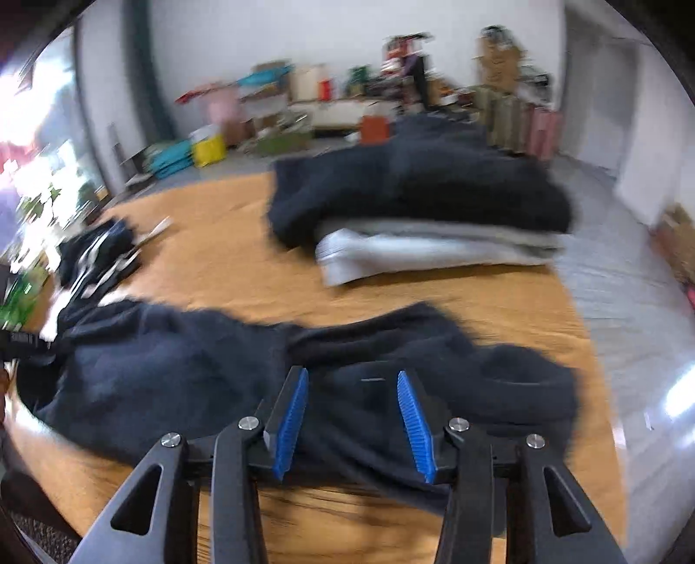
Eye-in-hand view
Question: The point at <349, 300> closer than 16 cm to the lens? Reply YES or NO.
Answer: NO.

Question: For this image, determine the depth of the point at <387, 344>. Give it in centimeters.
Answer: About 19.9 cm.

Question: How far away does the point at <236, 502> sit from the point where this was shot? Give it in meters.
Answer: About 0.044 m.

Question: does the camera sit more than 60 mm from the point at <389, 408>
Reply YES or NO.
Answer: YES.

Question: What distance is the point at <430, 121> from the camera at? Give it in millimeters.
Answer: About 262 mm.

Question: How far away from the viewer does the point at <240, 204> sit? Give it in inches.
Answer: About 16.5 in.

